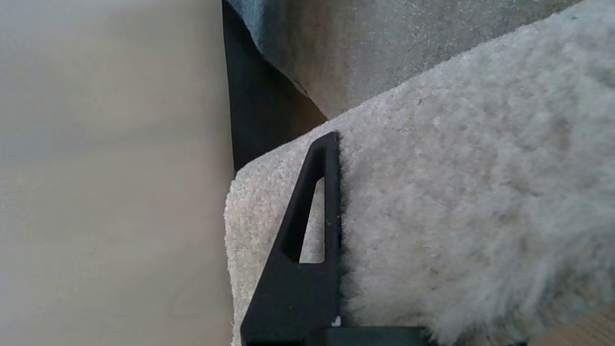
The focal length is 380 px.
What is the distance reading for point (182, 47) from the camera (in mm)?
233

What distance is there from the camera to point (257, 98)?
585 mm

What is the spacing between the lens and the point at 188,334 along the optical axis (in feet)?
1.64

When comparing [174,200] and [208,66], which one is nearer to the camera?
[208,66]

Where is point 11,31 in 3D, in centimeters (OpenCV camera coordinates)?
(-13.9, -6.7, 18.4)

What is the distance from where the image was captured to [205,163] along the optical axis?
12.13 inches

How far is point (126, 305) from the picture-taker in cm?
37.5

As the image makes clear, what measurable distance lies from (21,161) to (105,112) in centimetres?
5.3

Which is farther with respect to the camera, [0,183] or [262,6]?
[262,6]

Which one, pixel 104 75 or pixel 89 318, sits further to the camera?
pixel 89 318

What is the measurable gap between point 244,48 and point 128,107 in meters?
0.36

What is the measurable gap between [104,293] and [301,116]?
289mm

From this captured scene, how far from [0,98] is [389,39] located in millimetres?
250

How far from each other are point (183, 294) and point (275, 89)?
28.1cm

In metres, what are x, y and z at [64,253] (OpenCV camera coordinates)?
(-0.176, 0.058, 0.288)

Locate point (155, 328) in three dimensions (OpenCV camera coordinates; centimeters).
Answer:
(-17.0, 17.5, 44.2)

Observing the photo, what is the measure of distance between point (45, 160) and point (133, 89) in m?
0.07

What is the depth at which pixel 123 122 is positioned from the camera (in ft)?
0.80

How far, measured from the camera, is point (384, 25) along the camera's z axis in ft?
0.97

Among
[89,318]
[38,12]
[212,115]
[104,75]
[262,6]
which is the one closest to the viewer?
[38,12]

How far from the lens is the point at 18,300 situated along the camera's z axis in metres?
0.29

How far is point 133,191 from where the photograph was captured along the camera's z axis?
285 millimetres

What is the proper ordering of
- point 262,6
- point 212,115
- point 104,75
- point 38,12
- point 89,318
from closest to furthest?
point 38,12, point 104,75, point 212,115, point 89,318, point 262,6
